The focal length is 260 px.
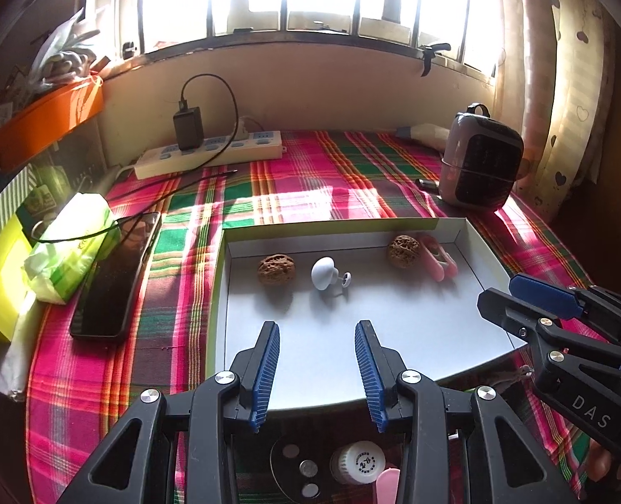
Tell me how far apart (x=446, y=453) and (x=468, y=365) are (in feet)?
0.493

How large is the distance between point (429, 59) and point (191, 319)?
62.4 cm

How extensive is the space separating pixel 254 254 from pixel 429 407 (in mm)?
192

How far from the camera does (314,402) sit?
14.2 centimetres

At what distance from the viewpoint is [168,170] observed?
35.4 cm

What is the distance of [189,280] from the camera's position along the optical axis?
21.0 centimetres

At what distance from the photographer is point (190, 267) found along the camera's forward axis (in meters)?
0.219

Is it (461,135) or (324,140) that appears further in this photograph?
(324,140)

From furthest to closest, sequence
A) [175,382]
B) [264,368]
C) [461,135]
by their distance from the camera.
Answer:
[461,135]
[175,382]
[264,368]

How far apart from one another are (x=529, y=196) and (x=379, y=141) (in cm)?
35.0

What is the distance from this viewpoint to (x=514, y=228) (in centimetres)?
29.3

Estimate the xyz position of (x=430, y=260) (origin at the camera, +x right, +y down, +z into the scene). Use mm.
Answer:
(108, 7, 214)

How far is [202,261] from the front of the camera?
0.224 m

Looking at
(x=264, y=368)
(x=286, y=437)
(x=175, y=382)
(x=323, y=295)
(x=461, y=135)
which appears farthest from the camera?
(x=461, y=135)

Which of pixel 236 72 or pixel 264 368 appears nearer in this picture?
pixel 264 368

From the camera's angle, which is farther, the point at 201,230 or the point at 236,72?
the point at 236,72

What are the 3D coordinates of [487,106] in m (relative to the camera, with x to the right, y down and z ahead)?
(0.463, -0.393, 0.478)

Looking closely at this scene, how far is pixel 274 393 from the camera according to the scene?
0.476 ft

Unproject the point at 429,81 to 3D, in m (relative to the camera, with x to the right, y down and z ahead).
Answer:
(0.261, -0.386, 0.437)

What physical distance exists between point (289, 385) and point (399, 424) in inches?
4.08

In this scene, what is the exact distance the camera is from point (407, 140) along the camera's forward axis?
0.482 metres

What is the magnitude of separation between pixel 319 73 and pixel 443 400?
0.527 metres

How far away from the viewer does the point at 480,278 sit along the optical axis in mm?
213
